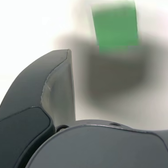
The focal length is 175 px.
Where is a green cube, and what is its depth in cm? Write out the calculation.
Pixel: (115, 24)
Edge pixels: (94, 29), (136, 22)
Size in the image = sqrt((136 - 94)^2 + (29 - 22)^2) = 43 px
Actual size ≈ 4.0 cm
Depth = focal length * actual size / size in the image = 175 * 4.0 / 43 = 16.3 cm
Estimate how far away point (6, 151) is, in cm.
6.0
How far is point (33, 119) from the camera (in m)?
0.07
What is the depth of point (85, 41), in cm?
21.7
